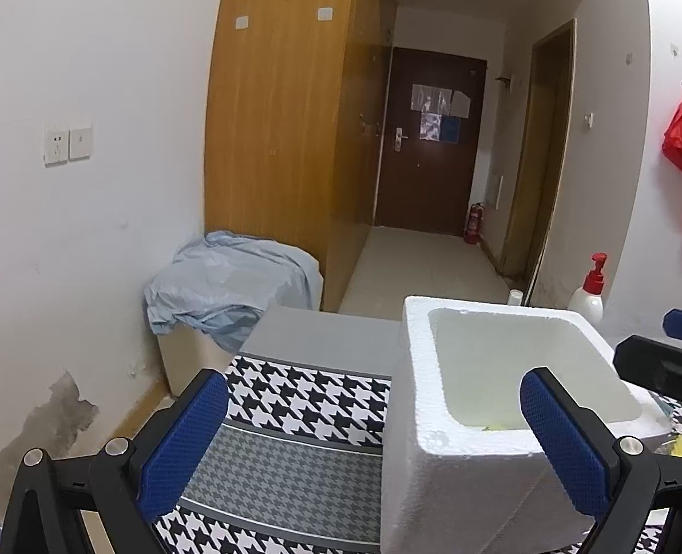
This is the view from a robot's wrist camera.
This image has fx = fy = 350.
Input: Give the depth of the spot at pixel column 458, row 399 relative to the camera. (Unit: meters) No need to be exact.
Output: 0.32
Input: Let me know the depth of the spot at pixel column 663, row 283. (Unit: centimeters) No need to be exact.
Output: 113
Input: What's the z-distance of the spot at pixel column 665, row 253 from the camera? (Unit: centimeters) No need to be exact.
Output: 108
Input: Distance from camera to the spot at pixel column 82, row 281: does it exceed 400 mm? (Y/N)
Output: Y
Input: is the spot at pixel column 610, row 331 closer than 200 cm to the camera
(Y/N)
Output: Y
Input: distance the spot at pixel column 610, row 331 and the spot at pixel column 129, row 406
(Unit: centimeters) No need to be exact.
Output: 207
